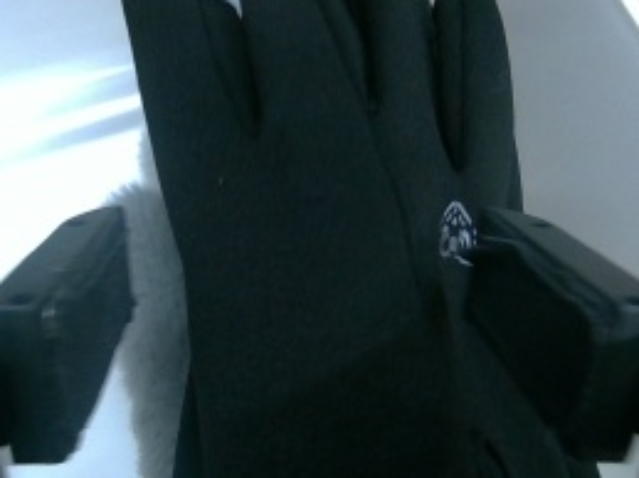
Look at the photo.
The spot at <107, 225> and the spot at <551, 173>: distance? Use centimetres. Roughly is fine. 20 cm
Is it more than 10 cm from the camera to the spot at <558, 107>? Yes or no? yes
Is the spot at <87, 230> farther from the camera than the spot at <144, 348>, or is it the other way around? the spot at <144, 348>
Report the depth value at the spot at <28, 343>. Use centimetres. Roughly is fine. 7 cm
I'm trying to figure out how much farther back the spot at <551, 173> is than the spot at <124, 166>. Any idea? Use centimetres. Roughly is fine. 4 cm
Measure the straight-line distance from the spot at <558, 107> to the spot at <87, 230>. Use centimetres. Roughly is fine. 22 cm
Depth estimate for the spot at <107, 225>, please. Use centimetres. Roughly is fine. 9 cm
